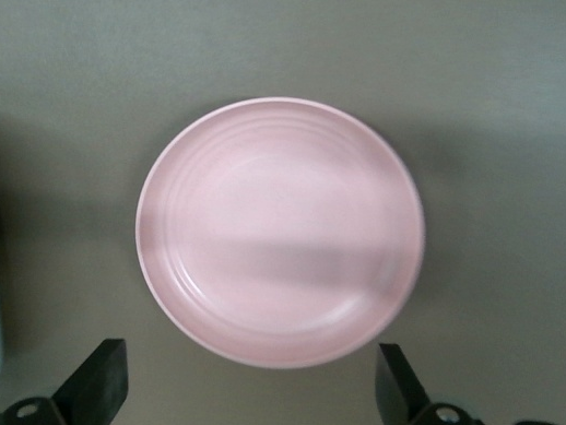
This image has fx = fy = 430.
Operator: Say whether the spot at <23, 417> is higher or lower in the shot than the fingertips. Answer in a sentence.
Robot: The spot at <23, 417> is lower in the shot.
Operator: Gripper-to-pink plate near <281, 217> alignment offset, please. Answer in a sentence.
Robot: The lateral and vertical move bringing the gripper in line with the pink plate near <281, 217> is 1.2cm to the right and 4.0cm up.
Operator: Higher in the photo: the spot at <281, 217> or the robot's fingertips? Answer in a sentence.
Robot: In the photo, the spot at <281, 217> appears higher than the robot's fingertips.
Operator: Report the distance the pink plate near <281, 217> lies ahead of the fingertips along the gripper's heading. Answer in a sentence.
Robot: The remaining forward travel before the fingers are even with the pink plate near <281, 217> is 15.4cm.
